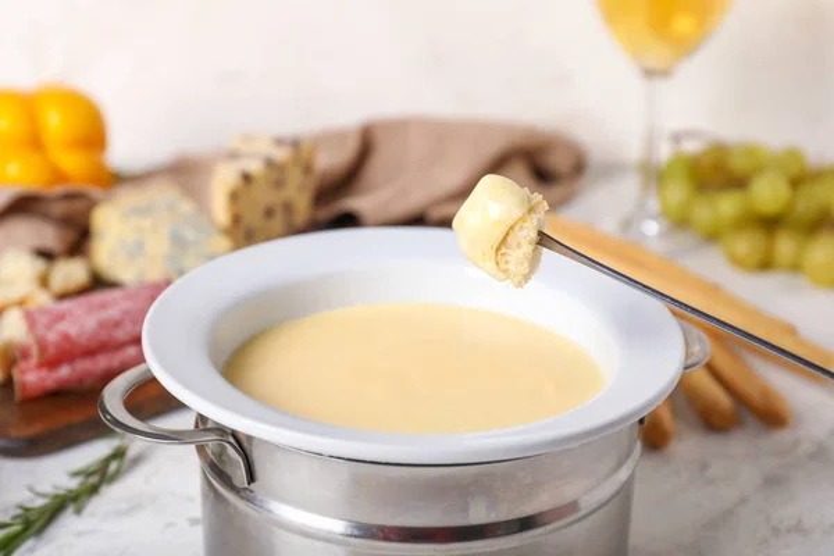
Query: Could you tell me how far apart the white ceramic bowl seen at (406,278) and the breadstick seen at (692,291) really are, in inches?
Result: 5.9 in.
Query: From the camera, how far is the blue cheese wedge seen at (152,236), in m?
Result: 0.866 m.
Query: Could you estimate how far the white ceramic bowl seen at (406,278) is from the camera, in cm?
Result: 66.4 cm.
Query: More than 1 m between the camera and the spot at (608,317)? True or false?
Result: False.
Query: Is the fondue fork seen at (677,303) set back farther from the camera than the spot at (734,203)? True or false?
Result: False.
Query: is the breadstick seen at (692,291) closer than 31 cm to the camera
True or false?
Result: False.
